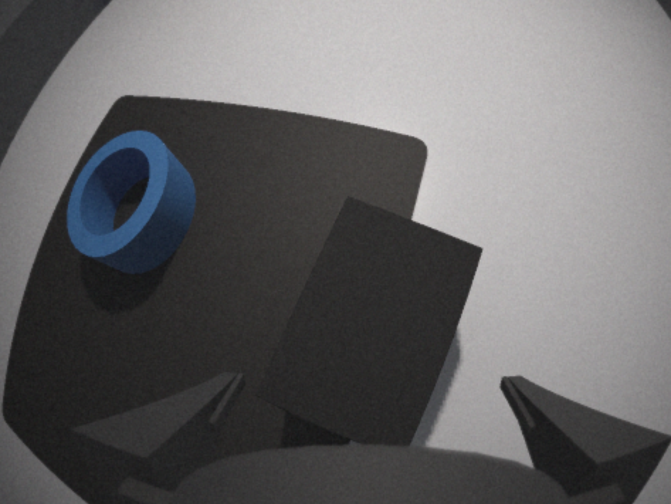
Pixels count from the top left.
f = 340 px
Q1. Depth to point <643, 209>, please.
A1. Approx. 230 mm.

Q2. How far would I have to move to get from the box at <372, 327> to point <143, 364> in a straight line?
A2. Approx. 194 mm.

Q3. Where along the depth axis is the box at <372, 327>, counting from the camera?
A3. Approx. 156 mm.

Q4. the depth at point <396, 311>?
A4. Approx. 157 mm.

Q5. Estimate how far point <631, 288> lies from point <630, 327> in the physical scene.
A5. Approx. 34 mm.

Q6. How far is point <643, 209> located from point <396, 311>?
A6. Approx. 282 mm.

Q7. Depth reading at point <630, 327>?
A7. Approx. 202 mm.

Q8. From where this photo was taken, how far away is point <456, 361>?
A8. Approx. 216 mm.

